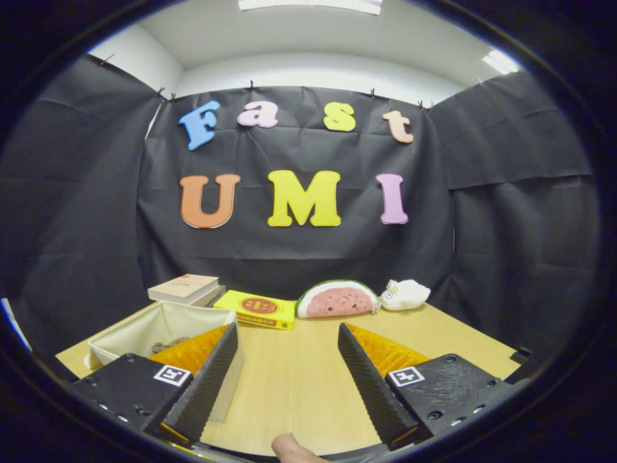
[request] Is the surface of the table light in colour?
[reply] Yes, it is light.
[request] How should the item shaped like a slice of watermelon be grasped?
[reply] It should be grasped gently around its body, with only light pressure, as it appears to be soft.
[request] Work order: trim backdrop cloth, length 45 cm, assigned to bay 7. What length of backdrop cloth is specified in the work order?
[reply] 45 cm
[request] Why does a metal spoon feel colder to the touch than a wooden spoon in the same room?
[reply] Metal conducts heat away from the hand more quickly than wood does.
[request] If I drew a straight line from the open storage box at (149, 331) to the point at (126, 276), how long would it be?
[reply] roughly 75 centimetres
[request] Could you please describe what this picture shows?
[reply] The picture shows a two-jawed gripper over a table holding an open bin and several other items, in front of a black backdrop with colourful letters spelling "Fast UMI".
